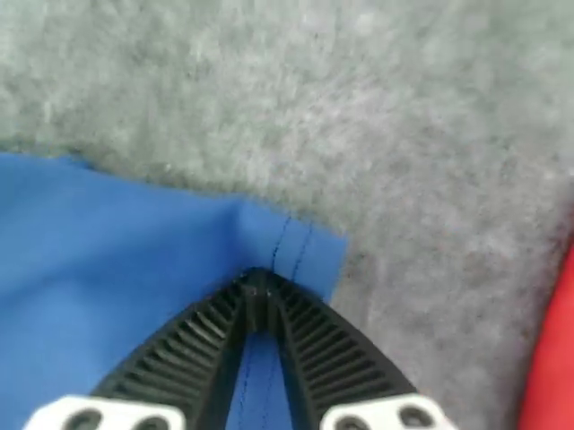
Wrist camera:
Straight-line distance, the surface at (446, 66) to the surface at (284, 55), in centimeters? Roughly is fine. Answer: The distance is about 5 cm.
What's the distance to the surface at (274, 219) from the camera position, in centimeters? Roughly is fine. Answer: Its depth is about 12 cm.
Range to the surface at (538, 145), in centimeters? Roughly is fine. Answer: Close to 12 cm.
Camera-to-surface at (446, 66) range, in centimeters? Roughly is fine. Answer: Roughly 12 cm.
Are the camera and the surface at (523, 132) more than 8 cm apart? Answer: Yes
